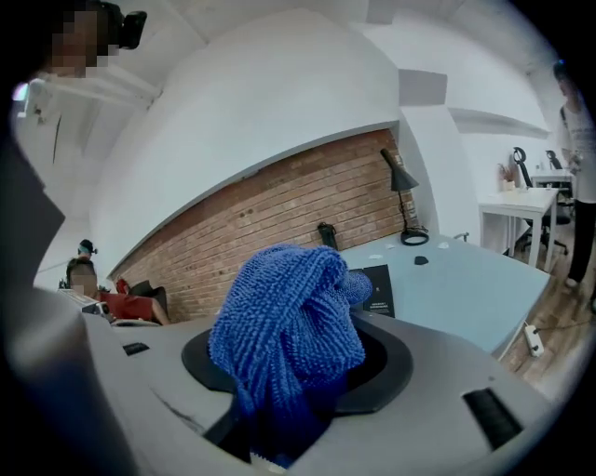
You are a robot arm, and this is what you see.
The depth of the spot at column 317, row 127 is 0.631 metres.
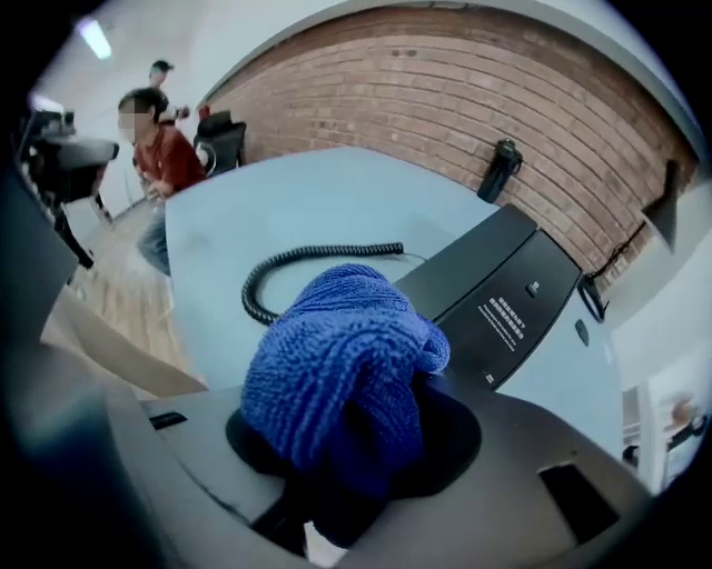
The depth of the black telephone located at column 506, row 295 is 0.113 metres.
